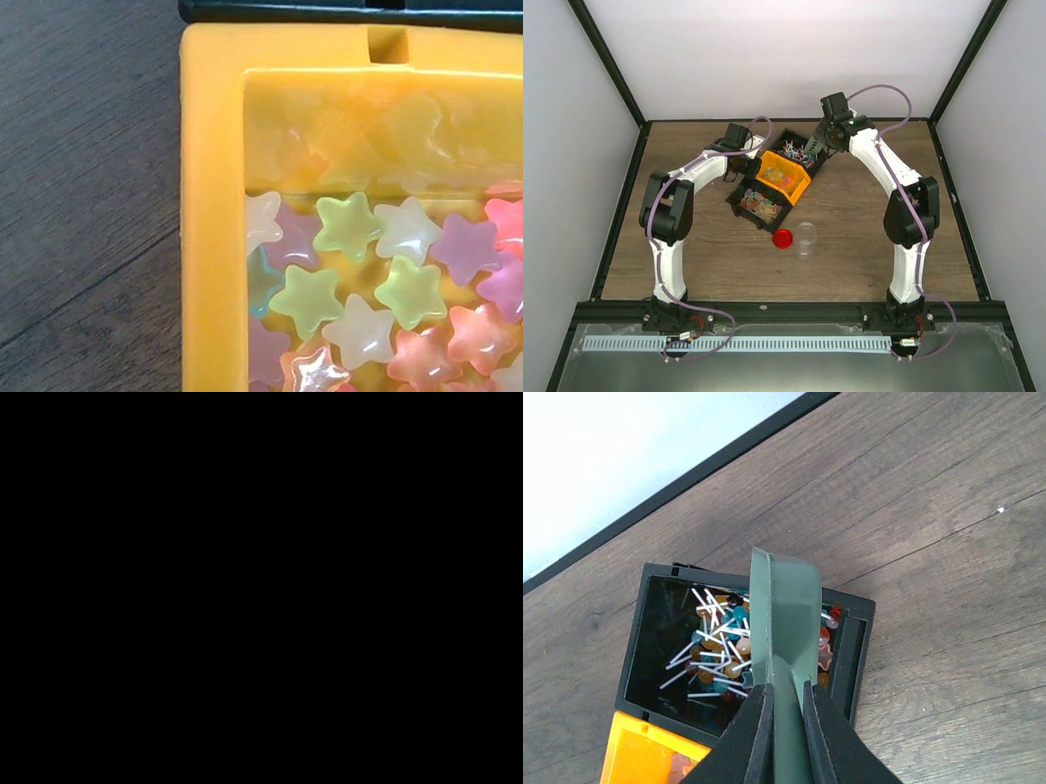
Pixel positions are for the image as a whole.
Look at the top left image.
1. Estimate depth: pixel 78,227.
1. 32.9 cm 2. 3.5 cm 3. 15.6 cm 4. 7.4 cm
3
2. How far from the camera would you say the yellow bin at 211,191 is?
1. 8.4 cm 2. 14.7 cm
1
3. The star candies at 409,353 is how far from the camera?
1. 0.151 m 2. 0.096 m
1
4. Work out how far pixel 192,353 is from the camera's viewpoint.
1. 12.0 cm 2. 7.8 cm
2
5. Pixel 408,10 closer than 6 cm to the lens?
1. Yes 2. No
2
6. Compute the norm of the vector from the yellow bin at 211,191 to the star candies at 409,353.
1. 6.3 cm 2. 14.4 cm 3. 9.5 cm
3
